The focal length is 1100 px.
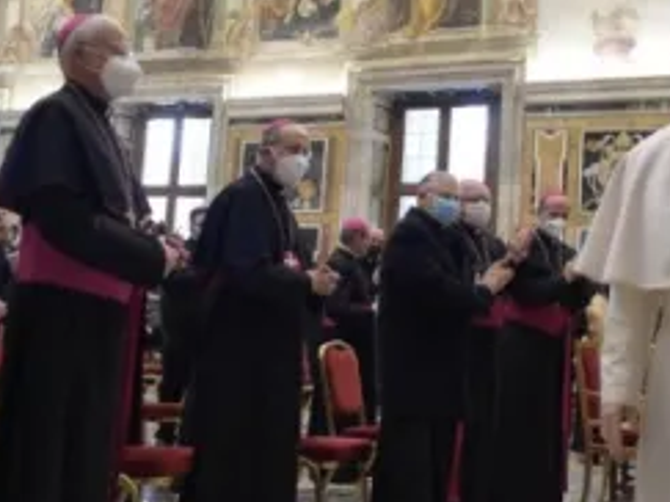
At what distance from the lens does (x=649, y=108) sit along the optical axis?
11.0m

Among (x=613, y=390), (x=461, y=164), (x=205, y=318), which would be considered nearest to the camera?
(x=613, y=390)

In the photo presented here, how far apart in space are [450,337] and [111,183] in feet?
6.92

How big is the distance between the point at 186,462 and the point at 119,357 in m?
0.96

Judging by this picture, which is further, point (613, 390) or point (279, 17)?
point (279, 17)

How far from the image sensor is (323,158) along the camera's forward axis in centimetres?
1265

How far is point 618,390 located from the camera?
96.6 inches

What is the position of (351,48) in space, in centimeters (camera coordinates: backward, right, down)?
(-1276, 20, -238)

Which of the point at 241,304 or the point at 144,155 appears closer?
the point at 241,304

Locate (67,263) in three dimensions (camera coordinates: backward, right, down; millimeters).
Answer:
(-3015, -726, 31)

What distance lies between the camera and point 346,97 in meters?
12.6

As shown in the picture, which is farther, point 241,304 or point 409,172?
point 409,172

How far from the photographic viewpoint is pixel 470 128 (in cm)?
1235

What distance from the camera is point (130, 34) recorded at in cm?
1409

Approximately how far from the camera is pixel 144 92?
13.8m

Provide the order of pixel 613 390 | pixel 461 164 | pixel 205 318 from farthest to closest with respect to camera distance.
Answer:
pixel 461 164 → pixel 205 318 → pixel 613 390

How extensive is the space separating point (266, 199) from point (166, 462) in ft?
3.33

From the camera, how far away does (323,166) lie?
12660 mm

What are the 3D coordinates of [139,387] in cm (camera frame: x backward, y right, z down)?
(-346, -61, 42)

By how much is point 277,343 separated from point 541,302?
6.89 ft

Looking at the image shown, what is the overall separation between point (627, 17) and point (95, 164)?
9.46m

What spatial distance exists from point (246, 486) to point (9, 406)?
131cm

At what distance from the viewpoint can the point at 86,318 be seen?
3.04 metres
